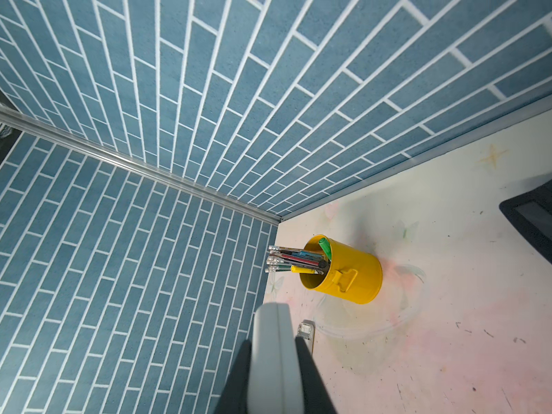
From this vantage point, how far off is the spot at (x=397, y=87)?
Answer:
About 35.0 centimetres.
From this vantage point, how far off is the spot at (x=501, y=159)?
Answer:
About 32.1 centimetres.
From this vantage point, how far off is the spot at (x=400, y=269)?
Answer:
About 39.3 centimetres.
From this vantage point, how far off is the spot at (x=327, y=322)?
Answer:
About 49.9 centimetres.
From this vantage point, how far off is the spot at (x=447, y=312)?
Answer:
About 31.2 centimetres.
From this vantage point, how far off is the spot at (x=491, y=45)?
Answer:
About 27.9 centimetres.
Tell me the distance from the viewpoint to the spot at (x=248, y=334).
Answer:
About 82.0 centimetres.
